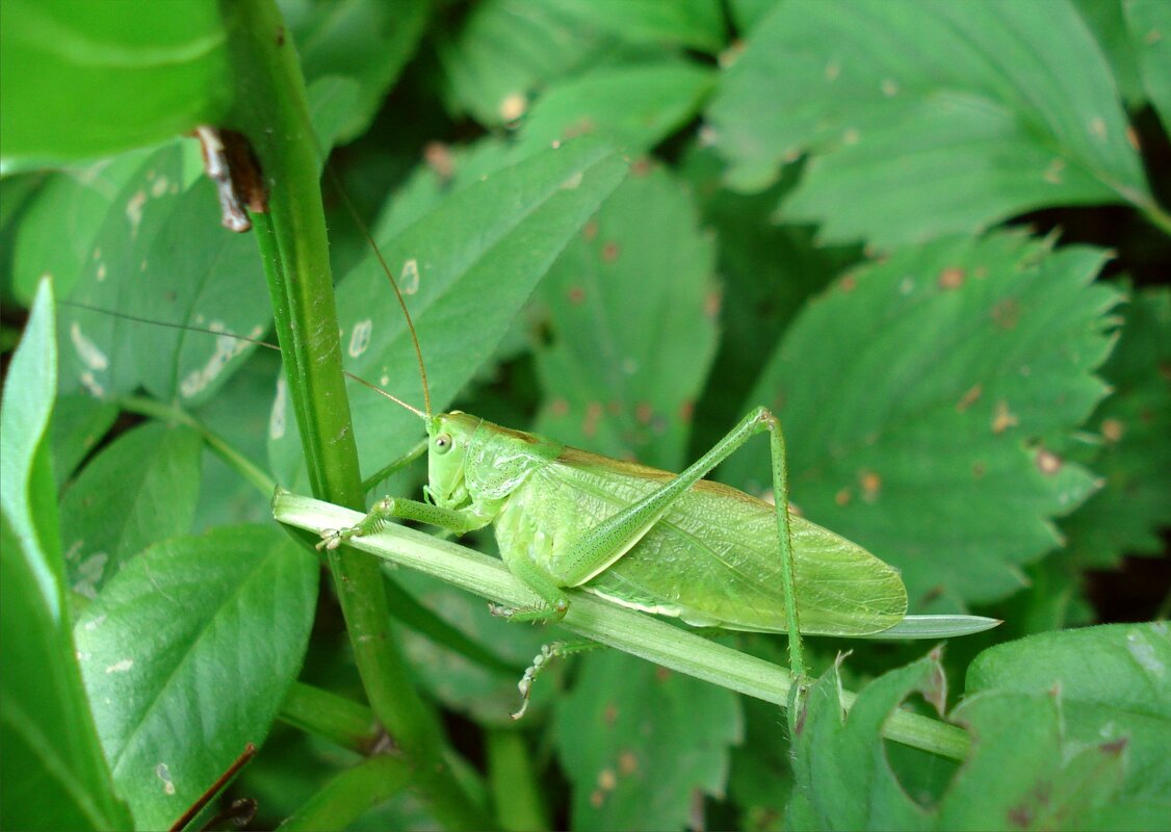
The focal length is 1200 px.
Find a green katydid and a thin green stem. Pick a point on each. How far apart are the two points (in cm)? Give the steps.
Green katydid: at (651, 536), depth ~ 9.0 cm
Thin green stem: at (601, 619), depth ~ 7.2 cm
Difference in the image plane ~ 0.5 cm
Depth difference = 9.0 - 7.2 = 1.8 cm
Straight-line distance = sqrt(difference in the image plane**2 + depth difference**2) = sqrt(0.5**2 + 1.8**2) = 1.9 cm
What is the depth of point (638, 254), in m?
0.122
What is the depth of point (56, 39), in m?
0.047
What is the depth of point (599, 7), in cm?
13.5
